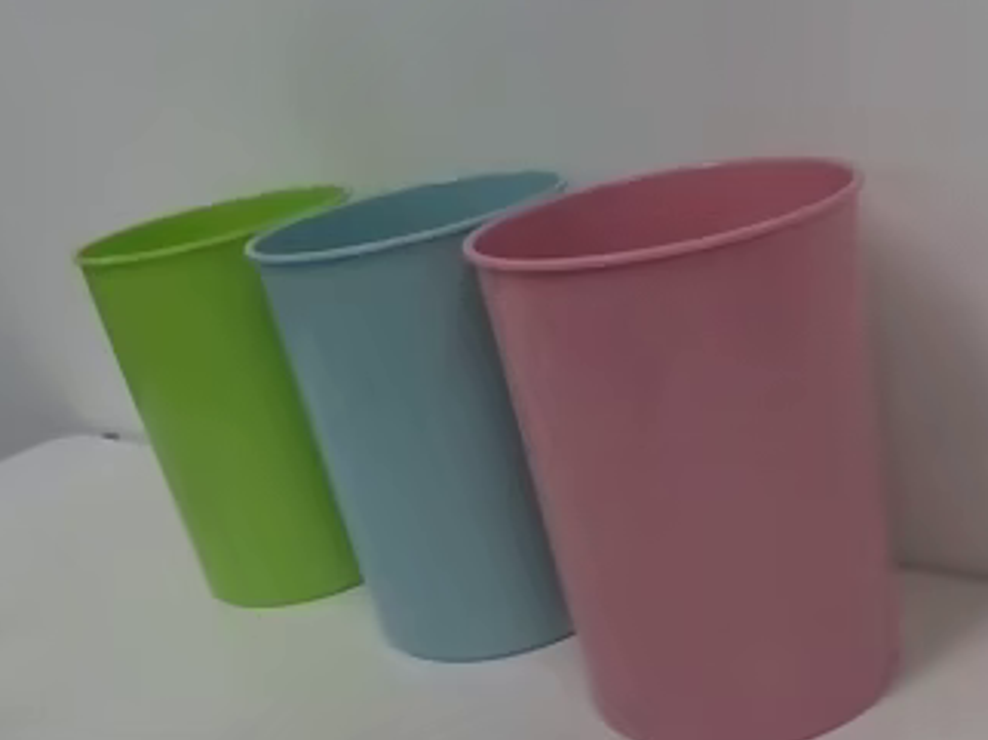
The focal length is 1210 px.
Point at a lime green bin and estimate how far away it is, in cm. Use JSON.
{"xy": [185, 320], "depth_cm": 65.3}
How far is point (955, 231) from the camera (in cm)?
54.5
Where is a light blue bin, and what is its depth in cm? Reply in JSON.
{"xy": [394, 360], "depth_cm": 55.8}
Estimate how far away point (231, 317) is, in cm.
65.4
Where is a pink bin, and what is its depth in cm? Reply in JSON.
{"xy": [691, 400], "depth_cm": 44.8}
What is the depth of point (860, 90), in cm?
54.2
